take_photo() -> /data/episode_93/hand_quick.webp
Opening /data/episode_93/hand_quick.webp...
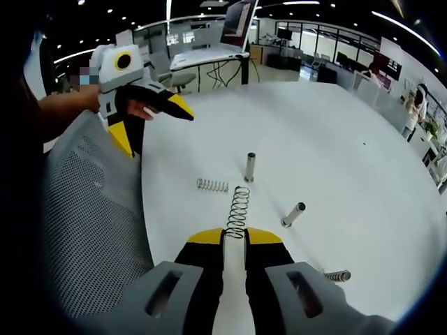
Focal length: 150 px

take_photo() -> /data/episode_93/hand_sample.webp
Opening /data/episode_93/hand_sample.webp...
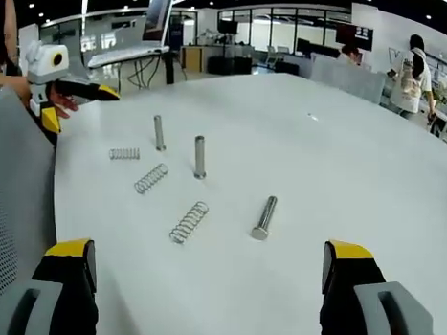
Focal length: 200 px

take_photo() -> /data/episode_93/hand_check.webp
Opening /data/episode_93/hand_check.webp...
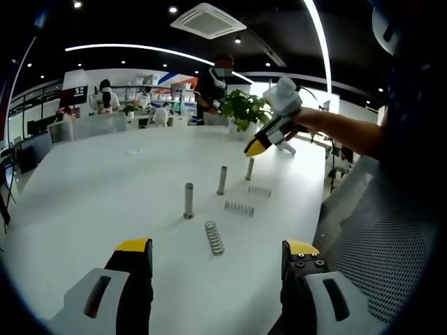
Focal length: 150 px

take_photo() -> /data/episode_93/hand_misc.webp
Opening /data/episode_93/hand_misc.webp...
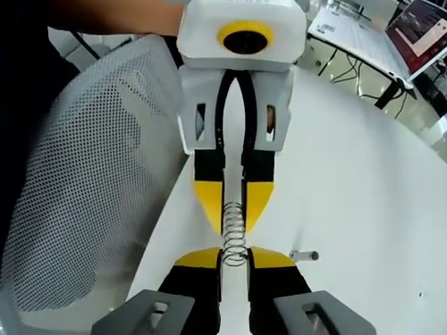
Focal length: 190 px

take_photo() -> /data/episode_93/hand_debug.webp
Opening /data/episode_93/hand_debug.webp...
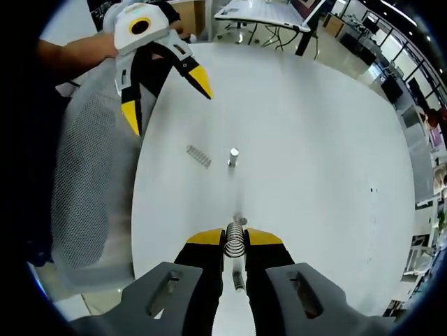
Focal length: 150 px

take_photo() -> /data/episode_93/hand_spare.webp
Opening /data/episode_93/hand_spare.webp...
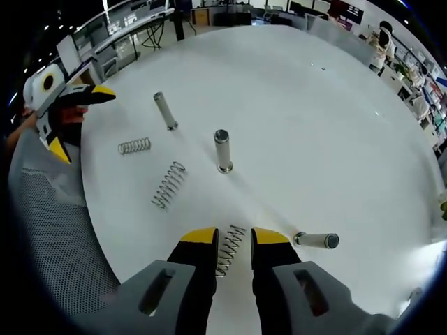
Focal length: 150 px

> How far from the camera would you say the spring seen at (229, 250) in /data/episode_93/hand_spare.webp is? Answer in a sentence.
Along the camera's viewing axis, the spring seen at (229, 250) in /data/episode_93/hand_spare.webp is 12.5 cm out.
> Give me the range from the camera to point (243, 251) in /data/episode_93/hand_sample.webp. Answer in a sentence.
Point (243, 251) in /data/episode_93/hand_sample.webp has a depth from the camera of 18.4 cm.
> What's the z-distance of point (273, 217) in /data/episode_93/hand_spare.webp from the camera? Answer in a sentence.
Point (273, 217) in /data/episode_93/hand_spare.webp appears at a camera distance of 13.8 cm.
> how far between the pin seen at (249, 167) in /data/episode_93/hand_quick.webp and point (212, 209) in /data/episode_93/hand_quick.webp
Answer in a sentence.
Going straight from the pin seen at (249, 167) in /data/episode_93/hand_quick.webp to point (212, 209) in /data/episode_93/hand_quick.webp covers 8.7 cm.
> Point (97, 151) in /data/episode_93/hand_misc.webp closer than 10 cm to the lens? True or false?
False
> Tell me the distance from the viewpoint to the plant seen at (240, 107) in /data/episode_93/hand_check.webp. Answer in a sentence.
The plant seen at (240, 107) in /data/episode_93/hand_check.webp sits 82.1 cm from the camera.
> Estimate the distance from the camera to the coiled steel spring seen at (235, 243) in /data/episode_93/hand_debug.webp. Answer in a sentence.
The scene depth at the coiled steel spring seen at (235, 243) in /data/episode_93/hand_debug.webp is 9.9 cm.
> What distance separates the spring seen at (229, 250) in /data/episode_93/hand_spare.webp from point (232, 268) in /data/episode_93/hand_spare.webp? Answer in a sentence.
The spring seen at (229, 250) in /data/episode_93/hand_spare.webp and point (232, 268) in /data/episode_93/hand_spare.webp sit about 1.9 cm from each other.
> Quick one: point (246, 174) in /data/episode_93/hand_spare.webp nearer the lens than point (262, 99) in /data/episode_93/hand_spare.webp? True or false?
True
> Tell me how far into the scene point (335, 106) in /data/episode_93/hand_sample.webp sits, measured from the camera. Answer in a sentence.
Point (335, 106) in /data/episode_93/hand_sample.webp has a depth from the camera of 62.9 cm.
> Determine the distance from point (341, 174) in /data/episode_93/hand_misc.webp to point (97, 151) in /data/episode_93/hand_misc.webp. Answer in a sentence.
The actual distance between point (341, 174) in /data/episode_93/hand_misc.webp and point (97, 151) in /data/episode_93/hand_misc.webp is close to 37.1 cm.
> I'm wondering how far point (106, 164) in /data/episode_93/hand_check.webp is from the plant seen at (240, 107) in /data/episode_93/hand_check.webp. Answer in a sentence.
Going straight from the plant seen at (240, 107) in /data/episode_93/hand_check.webp to point (106, 164) in /data/episode_93/hand_check.webp covers 75.3 cm.
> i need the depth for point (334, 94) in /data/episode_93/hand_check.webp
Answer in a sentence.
Point (334, 94) in /data/episode_93/hand_check.webp is at a depth of 350.3 cm.
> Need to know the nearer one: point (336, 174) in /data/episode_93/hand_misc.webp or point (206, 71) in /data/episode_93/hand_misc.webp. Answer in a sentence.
Between point (336, 174) in /data/episode_93/hand_misc.webp and point (206, 71) in /data/episode_93/hand_misc.webp, the one that comes first in depth is point (206, 71) in /data/episode_93/hand_misc.webp.
